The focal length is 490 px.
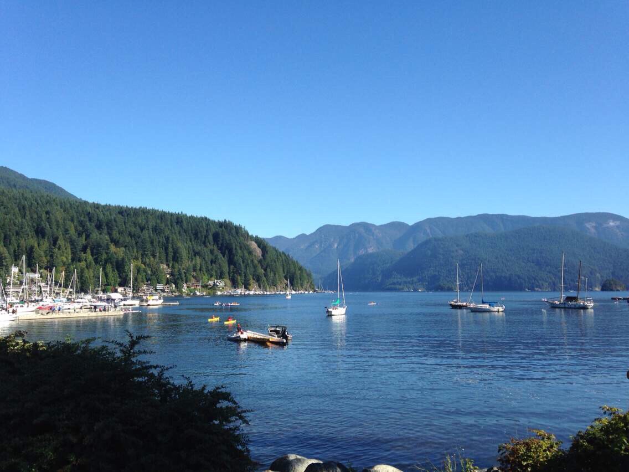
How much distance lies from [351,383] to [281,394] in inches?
245

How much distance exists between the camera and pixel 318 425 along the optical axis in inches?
1022

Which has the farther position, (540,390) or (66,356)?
(540,390)

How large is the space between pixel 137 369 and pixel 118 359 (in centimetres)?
155

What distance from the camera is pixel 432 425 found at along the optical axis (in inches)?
1012

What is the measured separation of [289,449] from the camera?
2241 centimetres

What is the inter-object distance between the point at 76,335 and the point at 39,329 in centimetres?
1435

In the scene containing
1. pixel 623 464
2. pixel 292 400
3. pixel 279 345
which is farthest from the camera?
pixel 279 345

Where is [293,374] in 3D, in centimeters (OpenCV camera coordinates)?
(-182, 1182, 4134)

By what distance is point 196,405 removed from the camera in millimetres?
13133

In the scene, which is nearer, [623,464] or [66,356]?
[623,464]

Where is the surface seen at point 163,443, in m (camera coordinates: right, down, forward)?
(-3.77, 5.19, 12.13)

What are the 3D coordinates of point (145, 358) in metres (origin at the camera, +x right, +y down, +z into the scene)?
(-17.00, 12.31, 48.91)

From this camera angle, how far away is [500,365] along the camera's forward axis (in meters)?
45.0

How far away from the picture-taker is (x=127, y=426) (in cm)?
1220

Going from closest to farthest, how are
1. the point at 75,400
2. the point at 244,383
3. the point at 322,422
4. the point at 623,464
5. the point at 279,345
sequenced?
the point at 623,464, the point at 75,400, the point at 322,422, the point at 244,383, the point at 279,345

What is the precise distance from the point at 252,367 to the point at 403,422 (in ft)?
72.8

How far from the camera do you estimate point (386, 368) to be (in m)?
43.8

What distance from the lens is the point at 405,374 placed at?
40.5 m

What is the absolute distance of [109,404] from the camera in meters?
13.0

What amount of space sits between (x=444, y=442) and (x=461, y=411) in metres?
5.94

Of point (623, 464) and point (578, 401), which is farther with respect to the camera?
point (578, 401)

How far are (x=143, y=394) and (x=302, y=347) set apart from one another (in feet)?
158
